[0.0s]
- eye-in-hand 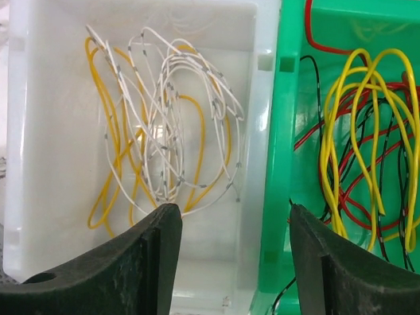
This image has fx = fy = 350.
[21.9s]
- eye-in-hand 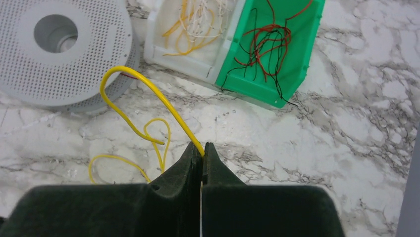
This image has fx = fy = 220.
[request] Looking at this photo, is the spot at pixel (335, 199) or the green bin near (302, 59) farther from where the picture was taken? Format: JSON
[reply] {"estimate": "spot at pixel (335, 199)"}
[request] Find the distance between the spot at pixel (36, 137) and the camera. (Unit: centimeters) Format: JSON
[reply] {"estimate_cm": 33.1}
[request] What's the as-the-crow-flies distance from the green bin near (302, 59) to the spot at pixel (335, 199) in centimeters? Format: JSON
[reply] {"estimate_cm": 26.3}
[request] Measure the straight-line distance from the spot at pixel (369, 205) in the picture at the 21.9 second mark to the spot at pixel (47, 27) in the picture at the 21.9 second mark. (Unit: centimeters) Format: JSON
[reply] {"estimate_cm": 61.8}
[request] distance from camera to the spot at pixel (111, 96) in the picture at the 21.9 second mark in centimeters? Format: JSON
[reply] {"estimate_cm": 35.1}
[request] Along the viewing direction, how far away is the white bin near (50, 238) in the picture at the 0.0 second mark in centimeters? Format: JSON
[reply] {"estimate_cm": 19.0}
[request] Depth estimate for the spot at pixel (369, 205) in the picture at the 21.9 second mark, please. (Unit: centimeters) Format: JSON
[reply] {"estimate_cm": 40.1}
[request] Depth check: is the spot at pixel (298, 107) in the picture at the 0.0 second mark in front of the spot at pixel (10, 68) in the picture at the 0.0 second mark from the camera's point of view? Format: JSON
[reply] {"estimate": false}
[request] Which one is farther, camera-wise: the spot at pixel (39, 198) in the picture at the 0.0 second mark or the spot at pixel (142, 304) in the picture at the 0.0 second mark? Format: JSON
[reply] {"estimate": "spot at pixel (39, 198) in the picture at the 0.0 second mark"}
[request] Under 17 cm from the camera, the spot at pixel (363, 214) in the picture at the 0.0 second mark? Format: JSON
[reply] {"estimate": false}
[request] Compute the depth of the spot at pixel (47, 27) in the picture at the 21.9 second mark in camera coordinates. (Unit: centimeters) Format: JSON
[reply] {"estimate_cm": 30.2}
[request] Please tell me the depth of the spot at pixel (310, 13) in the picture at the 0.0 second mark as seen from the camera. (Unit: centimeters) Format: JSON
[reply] {"estimate_cm": 15.1}
